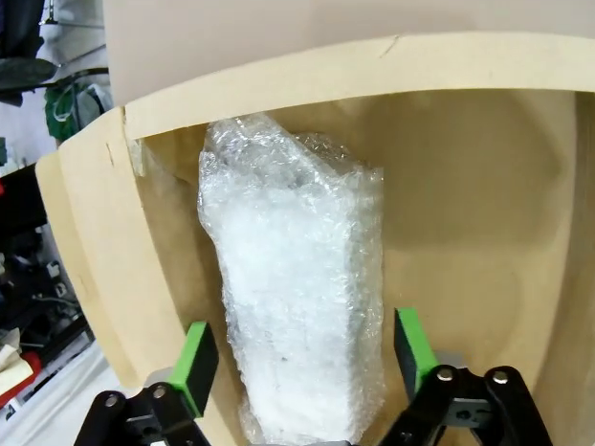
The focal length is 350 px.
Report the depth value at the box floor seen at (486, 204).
Depth: 16.1cm.
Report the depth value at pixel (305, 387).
Depth: 13.9cm.
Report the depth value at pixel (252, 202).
Depth: 11.0cm.
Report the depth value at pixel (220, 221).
Depth: 11.6cm.
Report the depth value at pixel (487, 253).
Depth: 16.9cm.
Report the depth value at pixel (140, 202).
Depth: 12.0cm.
